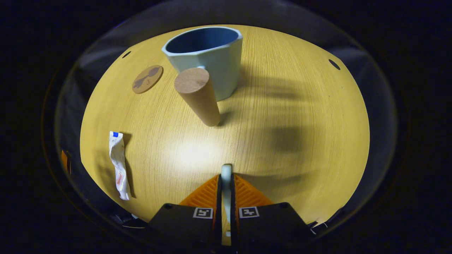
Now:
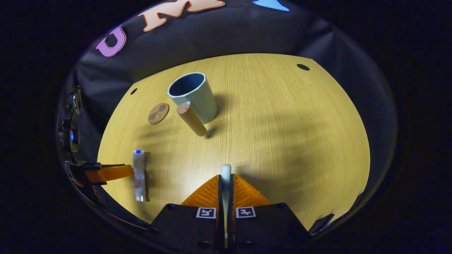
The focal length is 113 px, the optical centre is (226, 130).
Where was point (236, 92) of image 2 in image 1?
[264, 66]
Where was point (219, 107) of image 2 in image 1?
[239, 82]
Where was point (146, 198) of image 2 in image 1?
[132, 196]
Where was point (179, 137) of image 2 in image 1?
[172, 117]
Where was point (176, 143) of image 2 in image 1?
[167, 126]
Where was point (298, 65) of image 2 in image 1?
[329, 60]
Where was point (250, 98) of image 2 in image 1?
[283, 79]
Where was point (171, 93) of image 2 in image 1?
[169, 49]
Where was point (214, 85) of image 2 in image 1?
hidden
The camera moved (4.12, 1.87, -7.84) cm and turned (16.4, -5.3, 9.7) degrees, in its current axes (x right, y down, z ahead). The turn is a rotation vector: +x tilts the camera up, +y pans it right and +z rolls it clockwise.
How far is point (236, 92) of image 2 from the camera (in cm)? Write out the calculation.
Match in image 1: (264, 66)
Lens distortion: too large to triangulate
Estimated depth ~ 26.7 cm
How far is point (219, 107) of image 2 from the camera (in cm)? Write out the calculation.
Match in image 1: (239, 82)
Lens distortion: too large to triangulate
Estimated depth ~ 25.3 cm
